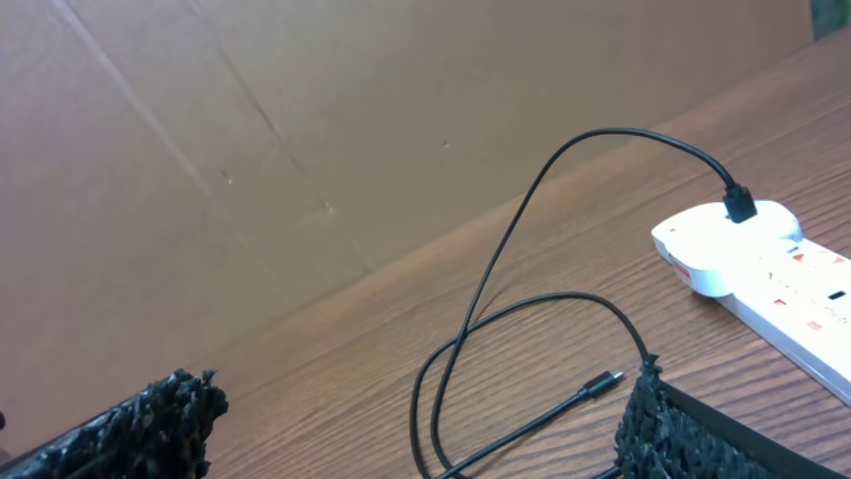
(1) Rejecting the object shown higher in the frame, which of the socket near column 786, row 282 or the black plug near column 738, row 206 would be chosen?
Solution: The socket.
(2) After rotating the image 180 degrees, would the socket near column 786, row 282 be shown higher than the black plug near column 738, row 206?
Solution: Yes.
